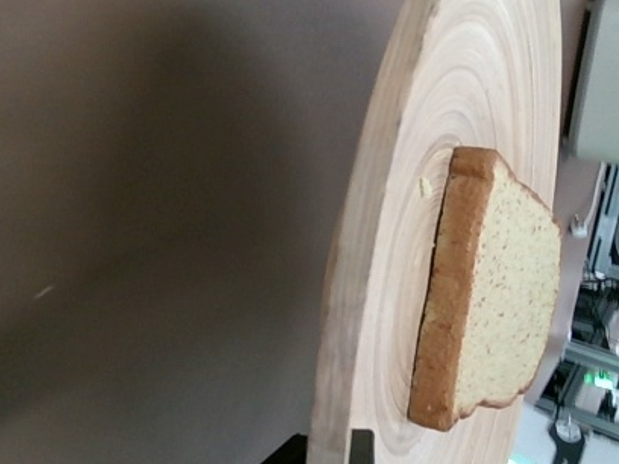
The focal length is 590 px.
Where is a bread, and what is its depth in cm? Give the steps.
Location: (493, 287)
Endpoints: (470, 413), (512, 174)
Apparent size = √((512 − 470)² + (413 − 174)²) = 243 px
True size ≈ 10.0 cm
Distance from the camera = focal length × true size ÷ apparent size = 590 × 10.0 ÷ 243 = 24.3 cm
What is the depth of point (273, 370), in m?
0.360
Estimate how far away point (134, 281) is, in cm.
24.7
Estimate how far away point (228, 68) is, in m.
0.263
